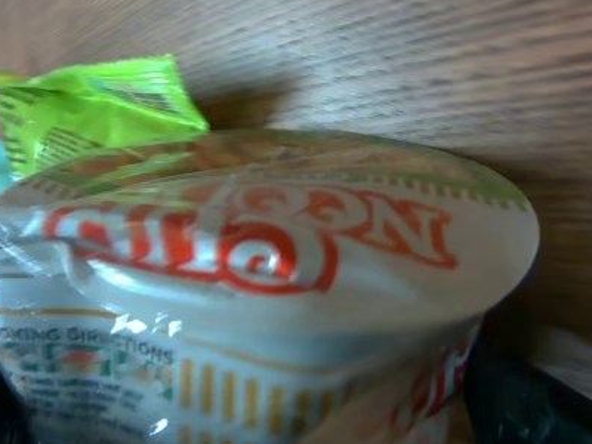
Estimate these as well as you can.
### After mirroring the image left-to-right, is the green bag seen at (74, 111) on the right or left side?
Right

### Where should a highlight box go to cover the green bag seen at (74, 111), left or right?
Left

